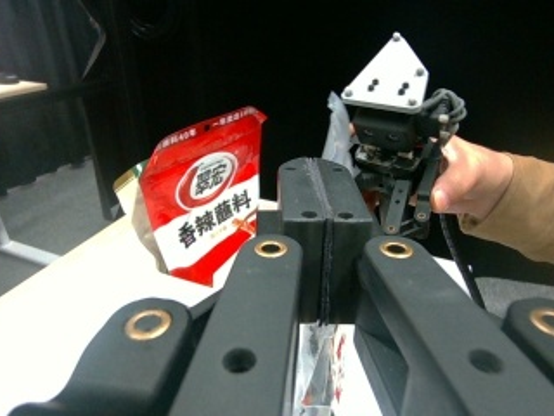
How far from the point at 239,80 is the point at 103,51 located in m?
0.527

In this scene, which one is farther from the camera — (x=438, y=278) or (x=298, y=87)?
(x=298, y=87)

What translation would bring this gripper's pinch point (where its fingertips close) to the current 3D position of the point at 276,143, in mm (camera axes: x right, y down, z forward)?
(-10, -205, 1110)

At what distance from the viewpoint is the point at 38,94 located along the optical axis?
122.1 cm

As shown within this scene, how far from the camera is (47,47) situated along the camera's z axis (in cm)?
225.5

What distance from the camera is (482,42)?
0.831m

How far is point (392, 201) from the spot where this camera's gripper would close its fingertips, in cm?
16.9

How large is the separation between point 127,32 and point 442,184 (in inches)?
52.90

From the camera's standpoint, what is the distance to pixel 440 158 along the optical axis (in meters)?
0.275

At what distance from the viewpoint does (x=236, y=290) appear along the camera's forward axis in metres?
0.067

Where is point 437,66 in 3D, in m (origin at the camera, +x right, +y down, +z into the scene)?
(0.388, -0.342, 0.897)

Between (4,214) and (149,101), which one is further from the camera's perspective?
(4,214)

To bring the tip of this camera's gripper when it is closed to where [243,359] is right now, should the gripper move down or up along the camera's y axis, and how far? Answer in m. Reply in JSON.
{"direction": "down", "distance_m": 0.026}

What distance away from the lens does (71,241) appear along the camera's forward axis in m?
1.796

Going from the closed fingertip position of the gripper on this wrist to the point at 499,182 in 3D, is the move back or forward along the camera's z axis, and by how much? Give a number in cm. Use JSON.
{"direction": "forward", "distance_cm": 22.2}

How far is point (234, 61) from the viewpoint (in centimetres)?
117.9

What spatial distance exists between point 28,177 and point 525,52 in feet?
8.511

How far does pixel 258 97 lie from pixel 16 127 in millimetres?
1790

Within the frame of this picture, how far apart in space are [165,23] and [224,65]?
272 millimetres

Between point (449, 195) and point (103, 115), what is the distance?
1.421 metres

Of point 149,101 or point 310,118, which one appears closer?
point 310,118

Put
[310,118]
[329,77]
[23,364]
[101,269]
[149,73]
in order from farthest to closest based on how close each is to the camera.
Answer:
[149,73] → [310,118] → [329,77] → [101,269] → [23,364]

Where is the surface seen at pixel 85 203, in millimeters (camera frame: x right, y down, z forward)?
(-1081, -25, 2142)

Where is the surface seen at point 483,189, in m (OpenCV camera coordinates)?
(0.184, -0.016, 0.329)

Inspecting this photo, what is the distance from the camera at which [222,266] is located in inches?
18.38

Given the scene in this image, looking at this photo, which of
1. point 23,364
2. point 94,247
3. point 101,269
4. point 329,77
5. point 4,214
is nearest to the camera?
point 23,364

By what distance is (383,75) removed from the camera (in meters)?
0.264
